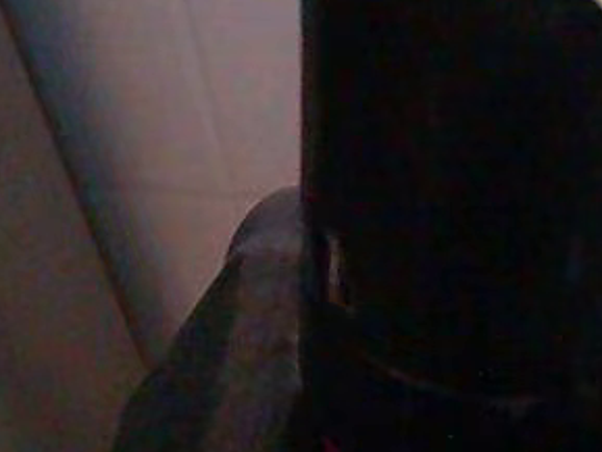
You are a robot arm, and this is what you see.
(1) distance camera the surface at 236,336
(Unit: cm) Answer in a sentence.
Solution: From the lens, the surface at 236,336 is about 6.8 centimetres away.
(2) For this image, is the surface at 111,138 less than 200 centimetres away from the camera?
Solution: yes
(3) Checking: how far is the surface at 142,432 from my camera right now, in cm? Answer in a sentence.
Solution: The surface at 142,432 sits 6.5 centimetres from the camera.
(4) Depth to the surface at 240,153, please. (Unit: cm) Answer in a sentence.
Solution: The surface at 240,153 has a depth from the camera of 71.5 centimetres.
(5) For my depth test, please say which of the surface at 428,365 and the surface at 132,269 is the farther object. Answer in a sentence.
Solution: Between the surface at 428,365 and the surface at 132,269, the more distant from the lens is the surface at 132,269.
(6) What's the depth of the surface at 38,3 in this frame, in cm? Answer in a sentence.
Solution: Seen from the camera, the surface at 38,3 lies at a depth of 69.8 centimetres.
(7) How far is the surface at 132,269 from the surface at 240,153, in cm? Answer in a sentence.
Solution: Going straight from the surface at 132,269 to the surface at 240,153 covers 18.6 centimetres.
(8) How long would a straight line from the surface at 142,432 to the surface at 236,336 be, in cm? Answer in a sentence.
Solution: The Euclidean distance from the surface at 142,432 to the surface at 236,336 measures 1.0 centimetres.
